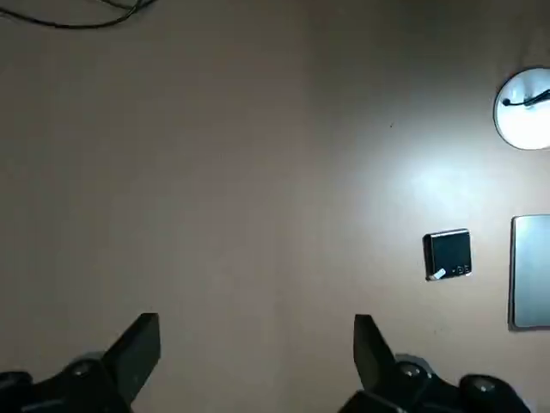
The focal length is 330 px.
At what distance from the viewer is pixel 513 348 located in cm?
64.6

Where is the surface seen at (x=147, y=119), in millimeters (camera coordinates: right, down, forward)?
(-230, -164, 591)

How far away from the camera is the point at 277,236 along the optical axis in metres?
0.613

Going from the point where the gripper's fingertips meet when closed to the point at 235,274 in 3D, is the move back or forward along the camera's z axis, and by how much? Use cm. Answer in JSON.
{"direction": "forward", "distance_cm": 46.4}

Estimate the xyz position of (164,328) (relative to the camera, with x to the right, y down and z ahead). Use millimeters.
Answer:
(-213, 222, 631)

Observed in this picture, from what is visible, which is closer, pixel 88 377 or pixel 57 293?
pixel 88 377

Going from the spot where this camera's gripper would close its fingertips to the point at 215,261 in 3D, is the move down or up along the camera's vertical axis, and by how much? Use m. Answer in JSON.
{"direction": "down", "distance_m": 0.042}

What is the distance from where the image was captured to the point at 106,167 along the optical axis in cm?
59.8

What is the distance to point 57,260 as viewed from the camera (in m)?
0.617

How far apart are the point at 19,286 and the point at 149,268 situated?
0.250m

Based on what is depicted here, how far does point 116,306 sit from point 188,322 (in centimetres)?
13.9

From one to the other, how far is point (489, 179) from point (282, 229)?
15.39 inches

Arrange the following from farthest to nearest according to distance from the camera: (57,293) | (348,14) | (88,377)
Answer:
1. (57,293)
2. (348,14)
3. (88,377)

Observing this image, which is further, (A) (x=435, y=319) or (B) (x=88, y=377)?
(A) (x=435, y=319)

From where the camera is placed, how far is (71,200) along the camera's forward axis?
605 mm

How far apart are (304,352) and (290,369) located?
0.044m

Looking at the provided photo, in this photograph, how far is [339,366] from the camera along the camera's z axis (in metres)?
0.644

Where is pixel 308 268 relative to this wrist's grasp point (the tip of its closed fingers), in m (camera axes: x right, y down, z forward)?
(0.069, 0.055, 0.465)

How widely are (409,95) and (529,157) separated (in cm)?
25.0

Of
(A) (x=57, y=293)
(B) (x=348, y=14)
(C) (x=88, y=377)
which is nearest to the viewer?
(C) (x=88, y=377)

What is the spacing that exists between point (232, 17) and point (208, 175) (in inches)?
10.75

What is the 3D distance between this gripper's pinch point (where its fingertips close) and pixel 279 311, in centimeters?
49.3

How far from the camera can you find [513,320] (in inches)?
25.17

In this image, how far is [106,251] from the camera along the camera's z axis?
0.615 meters

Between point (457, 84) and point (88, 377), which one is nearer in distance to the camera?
point (88, 377)

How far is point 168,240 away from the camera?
61.3cm

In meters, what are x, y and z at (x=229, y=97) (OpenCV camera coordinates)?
(-0.084, -0.200, 0.587)
